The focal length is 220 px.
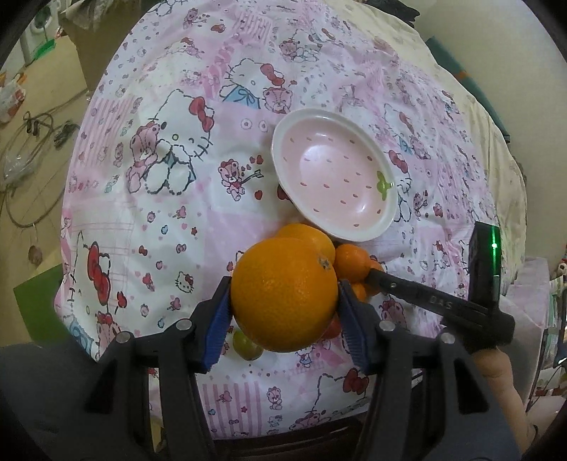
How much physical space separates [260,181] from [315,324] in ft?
0.589

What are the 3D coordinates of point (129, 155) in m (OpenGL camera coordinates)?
(-0.167, 0.078, -0.181)

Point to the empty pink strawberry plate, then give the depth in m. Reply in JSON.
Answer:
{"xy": [333, 179], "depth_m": 0.290}

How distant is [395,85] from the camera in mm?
421

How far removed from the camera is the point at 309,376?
0.185 m

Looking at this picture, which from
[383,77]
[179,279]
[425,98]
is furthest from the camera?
[425,98]

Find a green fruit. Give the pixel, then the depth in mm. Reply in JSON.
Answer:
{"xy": [245, 346], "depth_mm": 164}

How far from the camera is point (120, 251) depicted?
15.2 centimetres

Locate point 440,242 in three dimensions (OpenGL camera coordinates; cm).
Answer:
(29.2, -2.7, -33.5)

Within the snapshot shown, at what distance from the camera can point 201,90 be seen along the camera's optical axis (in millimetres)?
220

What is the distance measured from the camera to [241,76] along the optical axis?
266mm

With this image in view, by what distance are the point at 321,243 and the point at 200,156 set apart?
6.13 inches

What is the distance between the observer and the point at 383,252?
27.8cm

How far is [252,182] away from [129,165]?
13.9 centimetres

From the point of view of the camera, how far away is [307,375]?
7.26 inches

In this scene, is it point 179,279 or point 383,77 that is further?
point 383,77

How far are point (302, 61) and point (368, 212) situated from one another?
0.320m

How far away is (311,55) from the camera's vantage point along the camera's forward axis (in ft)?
1.141

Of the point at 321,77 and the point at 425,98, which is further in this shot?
the point at 425,98
